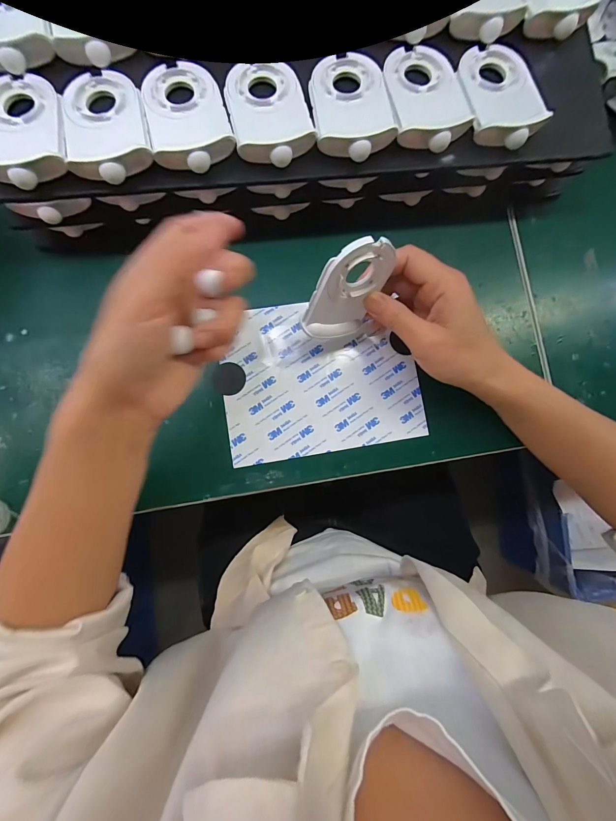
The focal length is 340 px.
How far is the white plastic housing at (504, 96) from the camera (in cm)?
26.6
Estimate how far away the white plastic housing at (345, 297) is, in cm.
24.8
